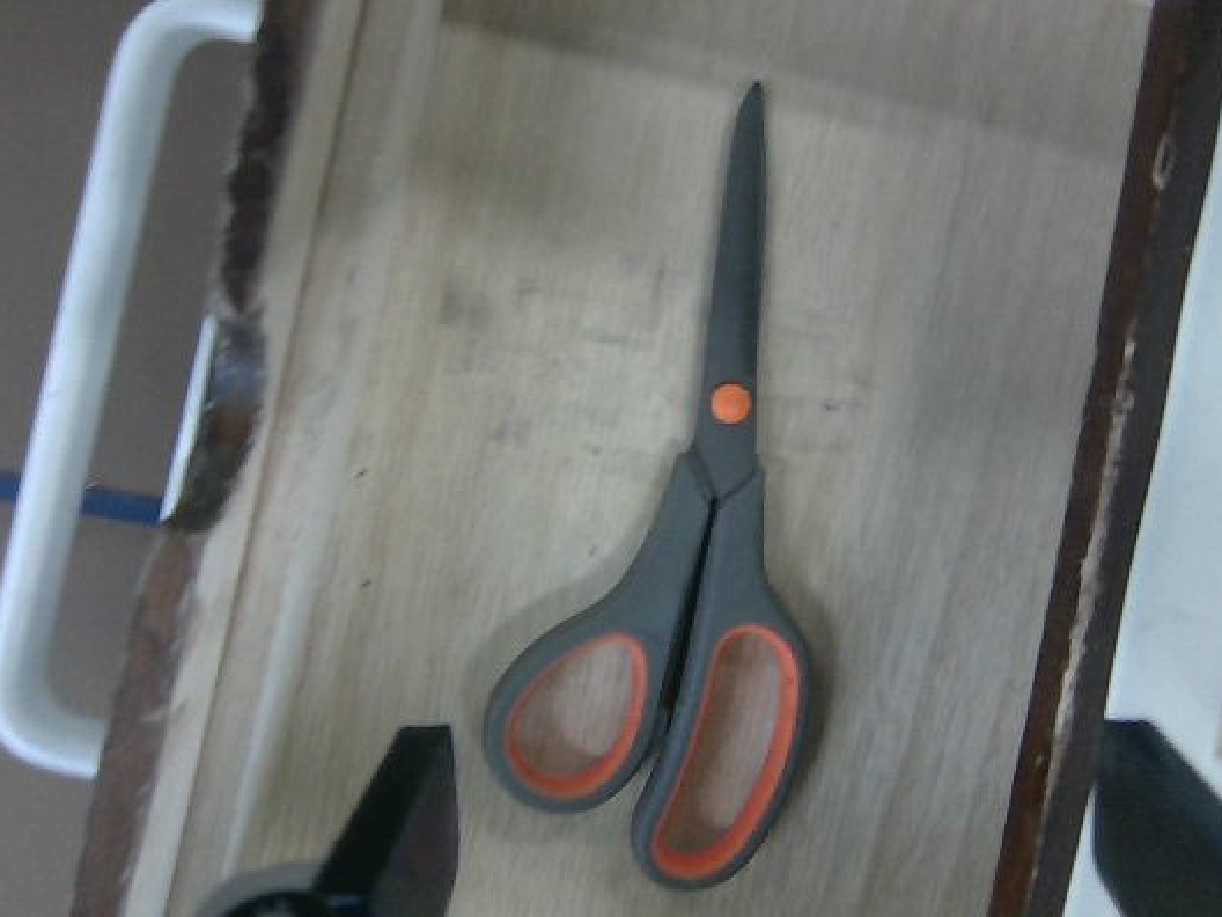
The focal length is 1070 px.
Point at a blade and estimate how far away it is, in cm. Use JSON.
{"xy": [732, 348], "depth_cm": 27.0}
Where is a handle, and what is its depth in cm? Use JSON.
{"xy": [741, 626], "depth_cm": 26.6}
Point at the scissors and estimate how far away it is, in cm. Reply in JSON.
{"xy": [690, 610], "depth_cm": 26.9}
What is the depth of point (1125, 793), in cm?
13.6
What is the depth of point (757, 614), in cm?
26.7
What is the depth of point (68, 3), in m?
0.347
